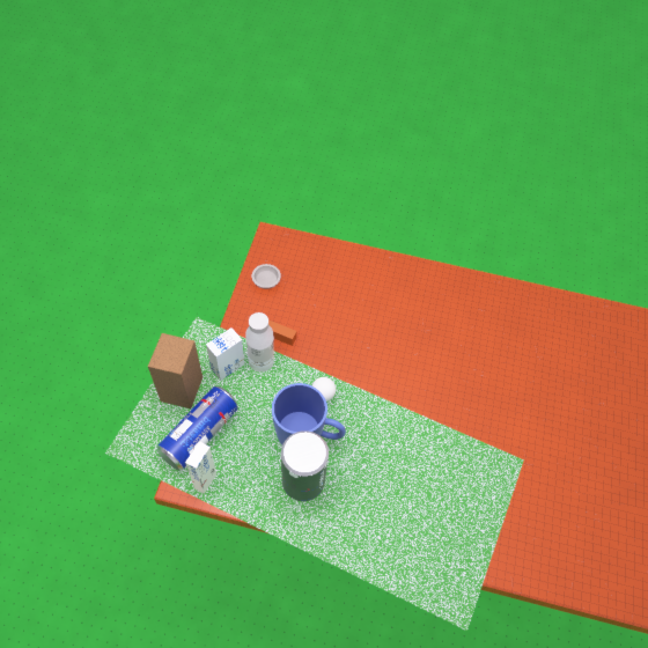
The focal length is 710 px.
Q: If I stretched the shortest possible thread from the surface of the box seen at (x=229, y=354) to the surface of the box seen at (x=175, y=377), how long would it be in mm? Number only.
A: 19
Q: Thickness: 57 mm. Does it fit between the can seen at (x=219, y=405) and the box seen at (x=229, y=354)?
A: No.
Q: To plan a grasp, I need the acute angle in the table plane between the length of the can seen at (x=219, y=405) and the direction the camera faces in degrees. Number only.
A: 33
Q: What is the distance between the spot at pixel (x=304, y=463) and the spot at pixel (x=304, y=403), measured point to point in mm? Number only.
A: 158
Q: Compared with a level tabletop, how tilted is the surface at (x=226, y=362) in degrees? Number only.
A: 90
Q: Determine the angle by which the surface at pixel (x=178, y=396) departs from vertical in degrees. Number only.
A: 0
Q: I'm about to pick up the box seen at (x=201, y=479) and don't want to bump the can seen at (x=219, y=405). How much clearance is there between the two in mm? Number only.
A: 21
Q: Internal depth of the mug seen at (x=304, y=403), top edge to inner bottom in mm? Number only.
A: 85
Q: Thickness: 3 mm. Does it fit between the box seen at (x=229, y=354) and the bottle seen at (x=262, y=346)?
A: Yes.
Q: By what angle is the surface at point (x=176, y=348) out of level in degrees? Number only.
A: 0
